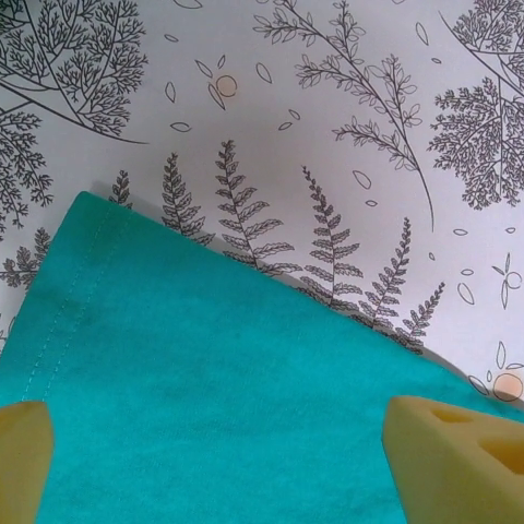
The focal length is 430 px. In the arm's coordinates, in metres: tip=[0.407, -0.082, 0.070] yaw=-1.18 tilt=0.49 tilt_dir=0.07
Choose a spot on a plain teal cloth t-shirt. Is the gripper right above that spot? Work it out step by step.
Plain teal cloth t-shirt: at (212, 397)
Going straight down, the gripper lands at: (191, 365)
Offset right in the picture ≈ 0.007 m
Offset up in the picture ≈ -0.012 m
Picture right, in the arm's axes = (cos(yaw), sin(yaw)) = (cos(-1.18), sin(-1.18)) = (0.381, -0.925)
Picture up, in the arm's axes = (-sin(yaw), cos(yaw)) = (0.925, 0.381)
Move = offset right × picture right + offset up × picture up = 0.007 × (0.381, -0.925) + (-0.012) × (0.925, 0.381) = (-0.008, -0.011) m
Target = tip + move = (0.407, -0.082) + (-0.008, -0.011) = (0.399, -0.093) m
Distance to move = √((-0.008)² + (-0.011)²) = 0.014 m
Lined up (within 0.02 m)? 0.014 < 0.02, so yes
